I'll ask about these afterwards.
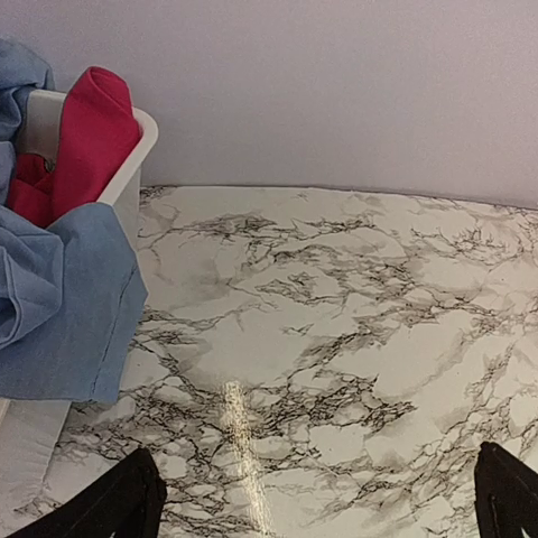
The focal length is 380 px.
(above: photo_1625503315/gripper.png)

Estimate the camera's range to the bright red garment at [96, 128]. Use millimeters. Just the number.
242

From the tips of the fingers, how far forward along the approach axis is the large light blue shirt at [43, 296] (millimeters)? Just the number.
60

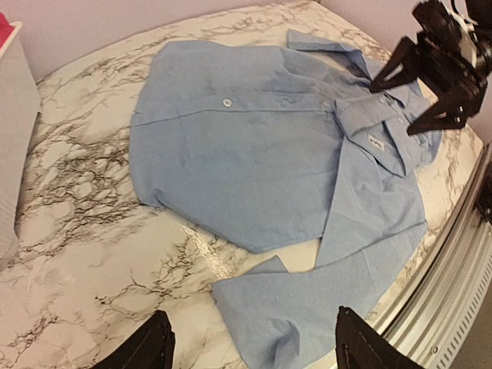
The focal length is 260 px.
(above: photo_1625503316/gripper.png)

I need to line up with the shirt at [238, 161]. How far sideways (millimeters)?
18 left

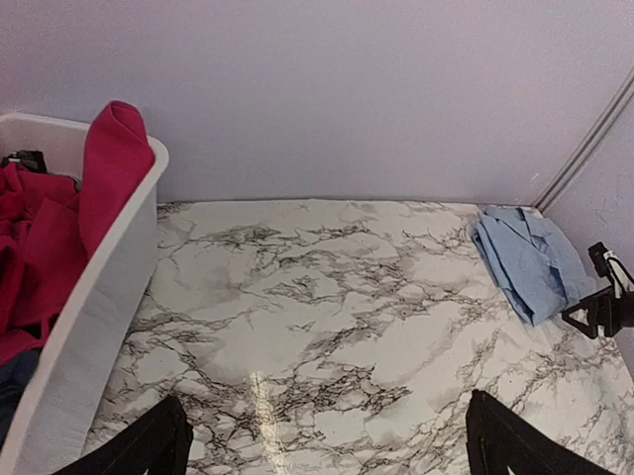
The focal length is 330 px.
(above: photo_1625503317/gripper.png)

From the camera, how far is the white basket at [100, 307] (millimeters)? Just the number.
218

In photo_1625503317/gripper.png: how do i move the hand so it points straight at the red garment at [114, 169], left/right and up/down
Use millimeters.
181 left, then 44 up

